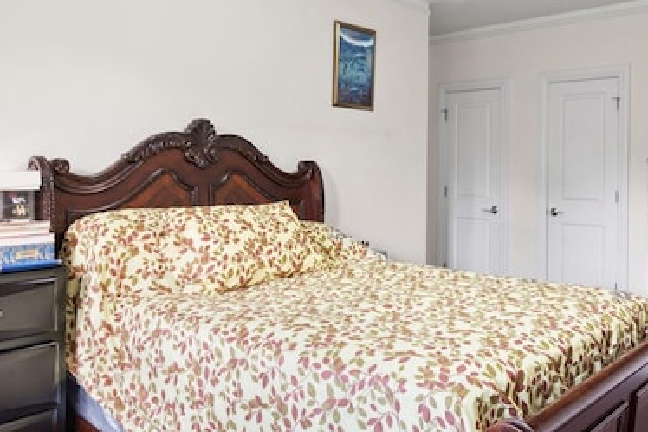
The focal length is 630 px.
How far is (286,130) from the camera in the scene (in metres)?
3.86

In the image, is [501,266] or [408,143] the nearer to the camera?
[408,143]

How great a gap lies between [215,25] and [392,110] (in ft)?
4.99

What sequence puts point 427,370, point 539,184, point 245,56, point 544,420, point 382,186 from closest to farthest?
point 544,420 → point 427,370 → point 245,56 → point 382,186 → point 539,184

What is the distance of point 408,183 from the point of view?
4640 mm

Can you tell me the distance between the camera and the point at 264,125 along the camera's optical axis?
3.75 m

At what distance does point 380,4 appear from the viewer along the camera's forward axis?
435 centimetres

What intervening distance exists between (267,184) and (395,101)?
136 centimetres

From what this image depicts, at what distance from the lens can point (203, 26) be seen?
11.2 ft

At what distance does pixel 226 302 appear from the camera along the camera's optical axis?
2.44 meters

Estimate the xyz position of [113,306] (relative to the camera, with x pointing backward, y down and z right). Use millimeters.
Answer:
(-2529, 339, -792)

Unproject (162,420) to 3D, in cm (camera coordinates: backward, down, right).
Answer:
(-225, 69, -54)

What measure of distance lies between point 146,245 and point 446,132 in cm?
395

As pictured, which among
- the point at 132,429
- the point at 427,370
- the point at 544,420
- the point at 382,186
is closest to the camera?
the point at 544,420

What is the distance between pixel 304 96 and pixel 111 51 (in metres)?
1.22

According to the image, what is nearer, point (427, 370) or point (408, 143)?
point (427, 370)

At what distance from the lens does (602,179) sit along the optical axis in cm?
490

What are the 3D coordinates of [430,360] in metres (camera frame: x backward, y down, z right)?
(-1.65, 0.38, 0.28)

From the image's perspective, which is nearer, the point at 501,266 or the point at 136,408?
the point at 136,408

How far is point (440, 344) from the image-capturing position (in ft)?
5.85

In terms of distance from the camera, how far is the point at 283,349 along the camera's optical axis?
6.21 feet

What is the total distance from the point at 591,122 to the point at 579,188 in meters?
0.55

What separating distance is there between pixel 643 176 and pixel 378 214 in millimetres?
2123
